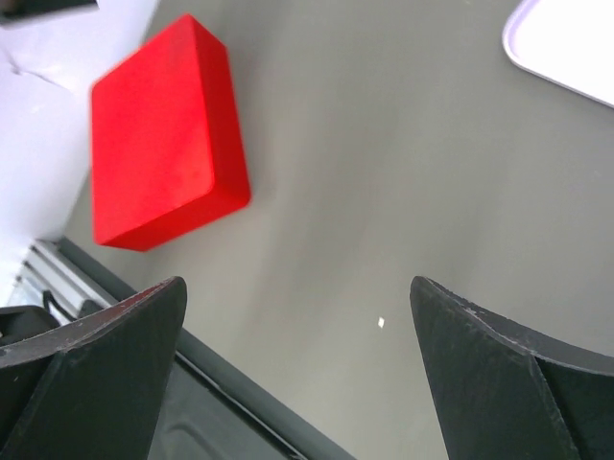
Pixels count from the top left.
camera range to the point at x=483, y=399 ... 9.1 cm.
camera depth of the point at x=439, y=82 ... 35.6 cm.
distance camera to the point at x=270, y=207 ... 42.6 cm.
viewer distance to the point at x=139, y=391 ... 10.7 cm.
distance between the point at x=483, y=399 and the point at x=439, y=82 ... 33.3 cm.
the point at x=91, y=356 depth estimate ... 8.2 cm.
Euclidean the point at x=83, y=190–the point at x=139, y=391 ... 61.3 cm.
the point at x=399, y=157 or the point at x=83, y=190 in front ... The point at x=399, y=157.
